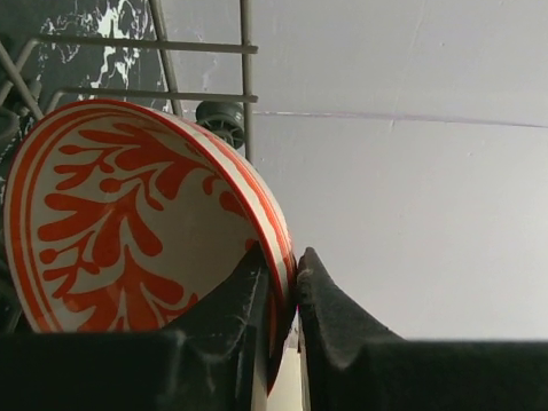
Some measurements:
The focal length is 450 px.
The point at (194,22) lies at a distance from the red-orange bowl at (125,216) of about 28 cm.
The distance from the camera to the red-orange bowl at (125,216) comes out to 17 cm.
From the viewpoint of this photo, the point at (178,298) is 17 cm away.
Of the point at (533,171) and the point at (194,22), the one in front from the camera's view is the point at (194,22).
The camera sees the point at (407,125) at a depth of 49 cm.
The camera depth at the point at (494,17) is 39 cm.
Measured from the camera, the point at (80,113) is 14 cm away.
